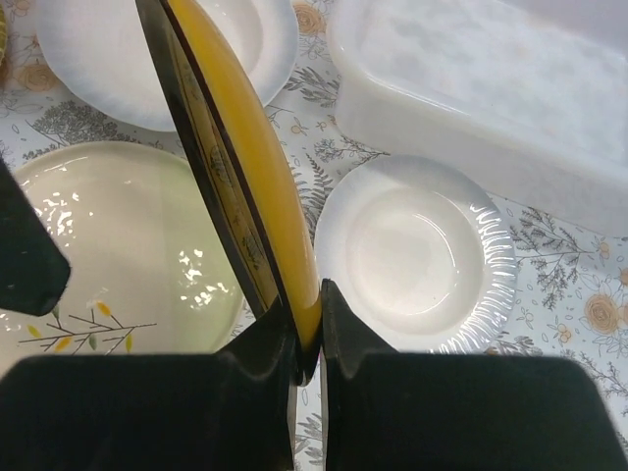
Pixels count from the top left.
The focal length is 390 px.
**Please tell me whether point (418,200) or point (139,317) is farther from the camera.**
I'd go with point (418,200).

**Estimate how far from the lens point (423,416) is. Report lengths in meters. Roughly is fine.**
0.03 m from the camera.

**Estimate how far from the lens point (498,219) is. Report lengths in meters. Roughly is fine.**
0.34 m from the camera.

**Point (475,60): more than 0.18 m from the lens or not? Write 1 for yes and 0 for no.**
1

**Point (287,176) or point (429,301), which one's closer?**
Point (287,176), it seems.

